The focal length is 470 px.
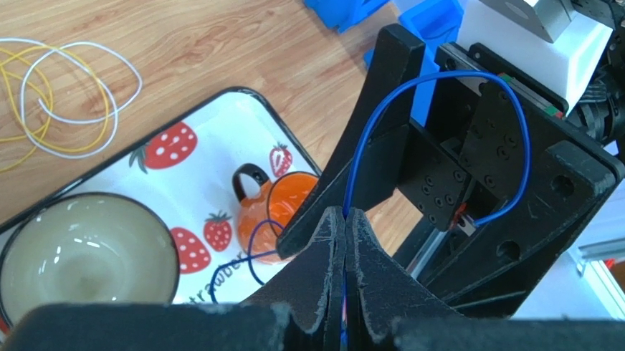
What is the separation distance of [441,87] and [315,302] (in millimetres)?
172

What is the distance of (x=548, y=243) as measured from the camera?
173 mm

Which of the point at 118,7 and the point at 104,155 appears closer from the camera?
the point at 104,155

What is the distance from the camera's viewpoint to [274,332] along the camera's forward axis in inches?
1.32

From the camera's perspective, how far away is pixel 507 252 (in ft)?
0.568

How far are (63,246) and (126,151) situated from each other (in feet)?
0.355

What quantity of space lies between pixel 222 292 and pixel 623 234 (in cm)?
44.9

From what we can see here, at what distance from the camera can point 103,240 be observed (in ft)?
1.404

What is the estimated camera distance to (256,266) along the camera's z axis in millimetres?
526

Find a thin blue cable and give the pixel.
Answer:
(527, 150)

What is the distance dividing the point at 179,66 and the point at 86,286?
0.261 metres

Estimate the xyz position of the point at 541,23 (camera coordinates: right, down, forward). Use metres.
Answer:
(0.076, -0.051, 0.148)

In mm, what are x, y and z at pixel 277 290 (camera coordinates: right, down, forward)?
(-6, 20, 84)

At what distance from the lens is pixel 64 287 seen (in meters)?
0.415

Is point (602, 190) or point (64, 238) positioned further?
point (64, 238)

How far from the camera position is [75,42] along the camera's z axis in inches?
19.37

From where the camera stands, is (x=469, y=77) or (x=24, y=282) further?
(x=24, y=282)

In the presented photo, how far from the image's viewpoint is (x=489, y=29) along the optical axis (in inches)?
7.13
